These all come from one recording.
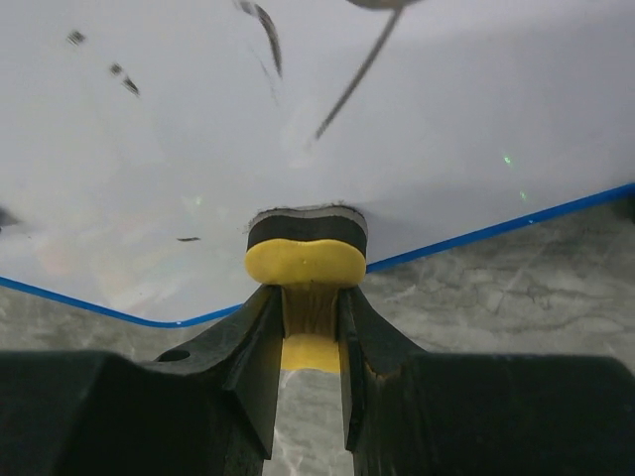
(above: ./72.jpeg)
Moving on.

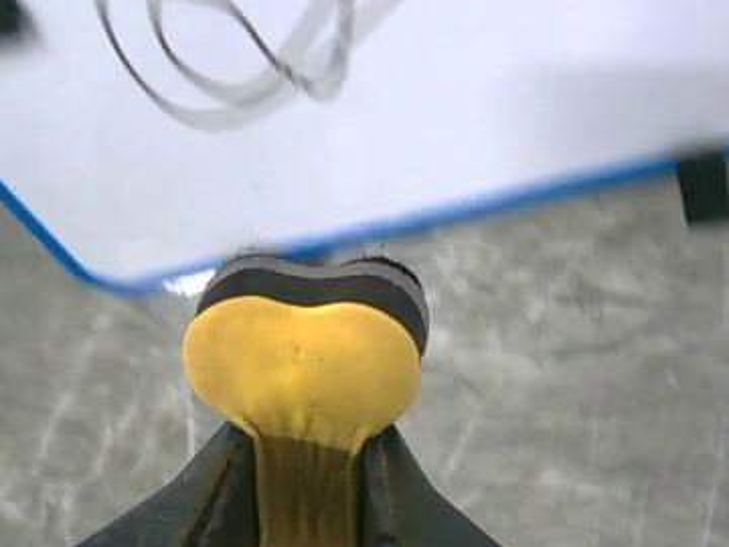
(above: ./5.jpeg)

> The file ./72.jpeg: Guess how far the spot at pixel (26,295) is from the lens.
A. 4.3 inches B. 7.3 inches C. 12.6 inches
C
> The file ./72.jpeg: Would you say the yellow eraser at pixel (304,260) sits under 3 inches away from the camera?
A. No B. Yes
A
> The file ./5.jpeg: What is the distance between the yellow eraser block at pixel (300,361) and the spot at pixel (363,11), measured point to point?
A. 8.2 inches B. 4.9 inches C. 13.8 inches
B
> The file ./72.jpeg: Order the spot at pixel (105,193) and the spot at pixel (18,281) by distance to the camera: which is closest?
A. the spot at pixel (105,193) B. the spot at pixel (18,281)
A
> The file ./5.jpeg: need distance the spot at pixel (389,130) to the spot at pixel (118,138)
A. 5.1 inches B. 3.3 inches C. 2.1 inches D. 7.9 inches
B
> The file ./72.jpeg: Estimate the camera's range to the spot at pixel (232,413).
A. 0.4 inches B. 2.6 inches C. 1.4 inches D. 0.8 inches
B
